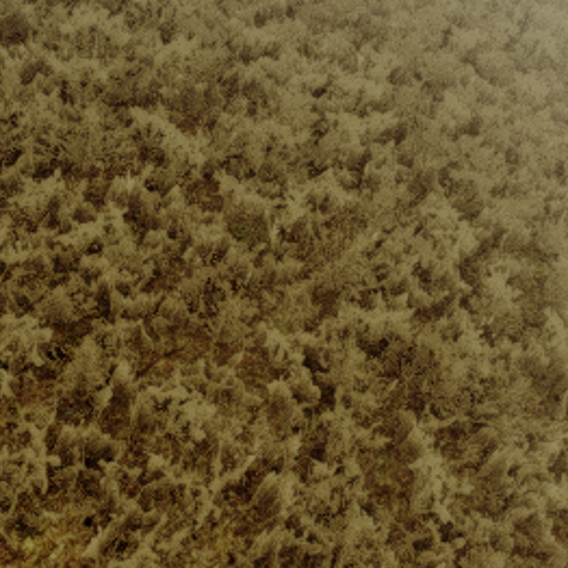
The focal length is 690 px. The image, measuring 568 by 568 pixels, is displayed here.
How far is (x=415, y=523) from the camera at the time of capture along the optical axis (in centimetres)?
563

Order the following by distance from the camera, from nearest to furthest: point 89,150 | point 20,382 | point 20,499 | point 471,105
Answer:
point 20,499, point 20,382, point 89,150, point 471,105

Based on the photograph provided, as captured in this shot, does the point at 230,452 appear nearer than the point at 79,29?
Yes

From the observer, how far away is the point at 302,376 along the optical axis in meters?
5.71

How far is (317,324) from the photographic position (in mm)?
6404

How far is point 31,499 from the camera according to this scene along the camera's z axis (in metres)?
5.11

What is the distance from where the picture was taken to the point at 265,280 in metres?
6.42

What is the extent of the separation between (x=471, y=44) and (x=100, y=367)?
6599mm

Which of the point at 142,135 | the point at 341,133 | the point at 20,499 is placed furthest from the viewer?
the point at 341,133

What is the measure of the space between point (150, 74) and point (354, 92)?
2271 millimetres

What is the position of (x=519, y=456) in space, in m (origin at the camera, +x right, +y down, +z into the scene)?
(1.89, 1.33, 5.71)

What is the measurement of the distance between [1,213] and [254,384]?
258 cm

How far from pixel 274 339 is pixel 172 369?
31.9 inches

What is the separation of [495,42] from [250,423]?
665cm

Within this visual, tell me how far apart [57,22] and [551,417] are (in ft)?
20.4

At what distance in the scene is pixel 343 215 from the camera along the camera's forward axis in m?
7.17

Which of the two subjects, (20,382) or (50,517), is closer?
(50,517)

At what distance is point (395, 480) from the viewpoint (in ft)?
19.0

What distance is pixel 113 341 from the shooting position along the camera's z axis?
5315mm

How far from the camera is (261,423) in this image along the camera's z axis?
18.9 ft

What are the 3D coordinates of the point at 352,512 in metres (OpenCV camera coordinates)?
(0.52, 1.55, 5.30)

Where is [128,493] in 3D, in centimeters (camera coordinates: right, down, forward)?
(-100, 134, 528)
